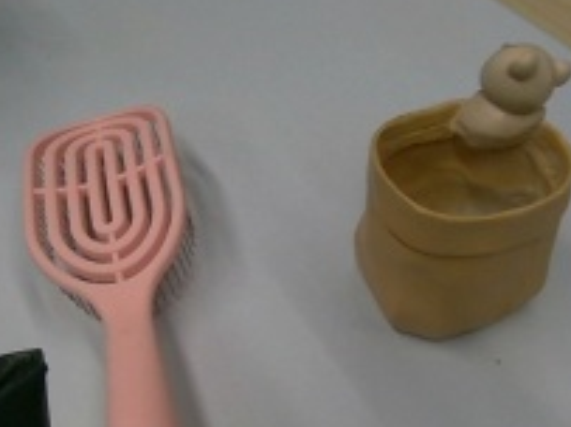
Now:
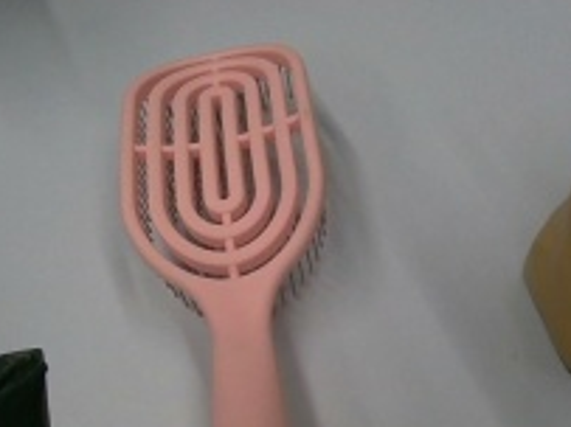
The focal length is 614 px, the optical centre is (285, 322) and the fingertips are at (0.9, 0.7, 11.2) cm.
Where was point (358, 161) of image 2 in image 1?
[222, 188]
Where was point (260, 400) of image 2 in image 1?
[143, 367]
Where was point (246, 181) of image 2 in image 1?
[125, 208]
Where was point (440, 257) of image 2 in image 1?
[291, 256]
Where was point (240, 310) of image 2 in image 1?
[126, 305]
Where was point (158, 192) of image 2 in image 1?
[56, 223]
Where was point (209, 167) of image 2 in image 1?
[96, 200]
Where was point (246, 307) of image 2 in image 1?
[131, 302]
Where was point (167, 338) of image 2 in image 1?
[72, 340]
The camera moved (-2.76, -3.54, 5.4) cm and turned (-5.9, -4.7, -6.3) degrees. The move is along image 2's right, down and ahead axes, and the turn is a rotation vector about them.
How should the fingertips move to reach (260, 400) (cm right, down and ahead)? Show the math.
Match in image 1: (143, 367)
Lens distortion: small
Without the rotation = (143, 367) rotated by (5.9, 4.7, 6.3) degrees = (195, 291)
Parallax in y = 291 - 400 = -109 px
Pixels from centre = 291 - 322 = -31 px
Depth = (focal length × move down - pixels from centre × move ahead) / parallax = (614 × (-3.54) - (-31) × 5.4) / (-109) = (-2173.56 - (-167.4)) / (-109) = -2006.16 / (-109) = 18.4 cm
Right of the camera = (x - centre x) × depth / focal length = (260 - 285) × 18.4 / 614 = -0.7 cm
Down from the camera = (y - centre y) × depth / focal length = (400 - 322) × 18.4 / 614 = 2.3 cm
From the fingertips = (right, down, depth) - fingertips = (-0.7, 2.3, 18.4) - (0.9, 0.7, 11.2) = (-1.6, 1.6, 7.2) cm
Between the fingers? no
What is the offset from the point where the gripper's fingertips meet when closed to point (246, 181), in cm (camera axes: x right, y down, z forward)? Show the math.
Match in image 1: (125, 208)
Lens distortion: small
Without the rotation = (125, 208) rotated by (5.9, 4.7, 6.3) degrees = (191, 129)
Parallax in x = 191 - 246 = -55 px
Pixels from centre = 191 - 285 = -94 px
Depth = (focal length × move right - pixels from centre × move ahead) / parallax = (614 × (-2.76) - (-94) × 5.4) / (-55) = (-1694.64 - (-507.6)) / (-55) = -1187.04 / (-55) = 21.6 cm
Right of the camera = (x - centre x) × depth / focal length = (246 - 285) × 21.6 / 614 = -1.4 cm
Down from the camera = (y - centre y) × depth / focal length = (181 - 322) × 21.6 / 614 = -5.0 cm
From the fingertips = (right, down, depth) - fingertips = (-1.4, -5.0, 21.6) - (0.9, 0.7, 11.2) = (-2.3, -5.7, 10.4) cm
Between the fingers? no
